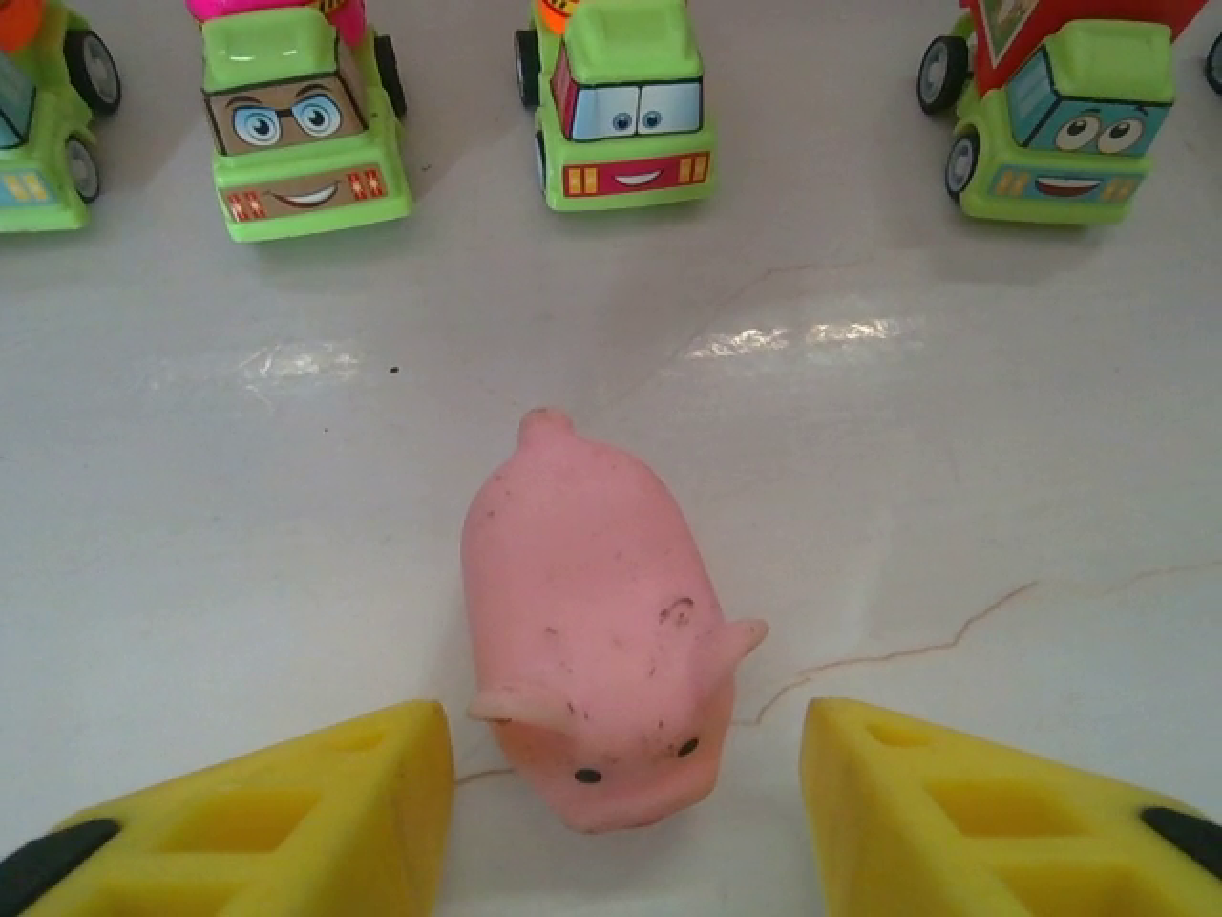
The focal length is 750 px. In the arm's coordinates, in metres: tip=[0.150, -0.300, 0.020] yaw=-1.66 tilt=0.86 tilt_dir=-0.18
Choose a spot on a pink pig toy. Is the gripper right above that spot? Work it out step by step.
Pink pig toy: pixel (594, 621)
Going straight down, the gripper lands at: (624, 737)
Error right in the image: about -0.005 m
Error up in the image: about 0.011 m
Image right, in the arm's axes = (cos(yaw), sin(yaw)) = (cos(-1.66), sin(-1.66)) = (-0.089, -0.996)
Image up, in the arm's axes = (-sin(yaw), cos(yaw)) = (0.996, -0.089)
Move = error right * image right + error up * image up = -0.005 * (-0.089, -0.996) + 0.011 * (0.996, -0.089) = (0.011, 0.004) m
New position = tip + move = (0.150, -0.300) + (0.011, 0.004) = (0.161, -0.296) m
Distance to move = sqrt(0.011^2 + 0.004^2) = 0.012 m
Lined up (within 0.02 m)? 0.012 < 0.02, so yes
